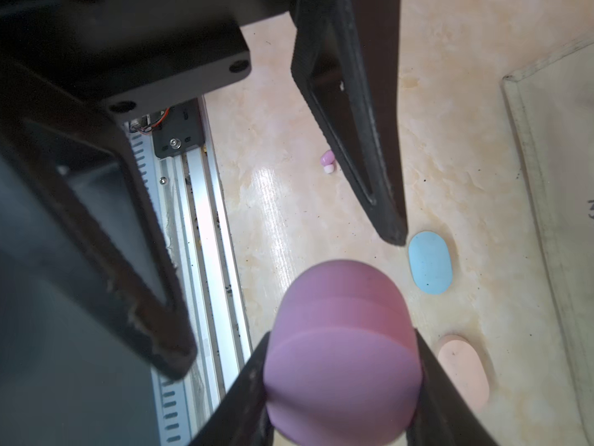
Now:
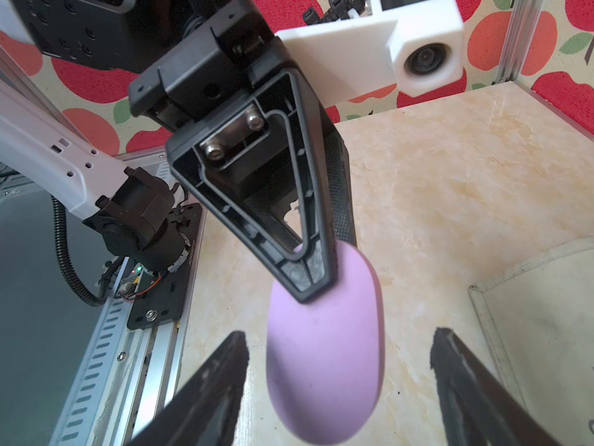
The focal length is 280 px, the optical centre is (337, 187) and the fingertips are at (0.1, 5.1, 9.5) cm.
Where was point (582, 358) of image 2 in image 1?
out of view
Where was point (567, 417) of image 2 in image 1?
[586, 180]
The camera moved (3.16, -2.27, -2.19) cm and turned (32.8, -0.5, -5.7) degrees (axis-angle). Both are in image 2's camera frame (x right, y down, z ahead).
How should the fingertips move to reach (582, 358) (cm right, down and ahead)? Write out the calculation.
Same point in image 1: out of view, so can't triangulate
Depth by eye ≈ 23.9 cm
Right of the camera ≈ 21.0 cm
Down from the camera ≈ 13.7 cm
From the fingertips = (right, down, depth) − fingertips = (21.0, 13.7, 23.9) − (0.1, 5.1, 9.5) = (20.9, 8.6, 14.4) cm
Between the fingers? no
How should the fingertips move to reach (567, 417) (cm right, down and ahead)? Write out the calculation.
Same point in image 1: (586, 180)
Lens distortion: small
Without the rotation = (586, 180) rotated by (-32.8, 0.5, 5.7) degrees = (633, 392)
Disparity in x = 633 − 567 = 66 px
Pixels from centre = 633 − 337 = 296 px
Depth = (focal length × move right − pixels from centre × move ahead) ÷ disparity = (280 × 3.16 − 296 × (-2.19)) ÷ 66 = (884.8 − (-648.24)) ÷ 66 = 1533.04 ÷ 66 = 23.2 cm
Right of the camera ≈ 19.1 cm
Down from the camera ≈ 17.9 cm
From the fingertips = (right, down, depth) − fingertips = (19.1, 17.9, 23.2) − (0.1, 5.1, 9.5) = (19.0, 12.8, 13.7) cm
Between the fingers? no
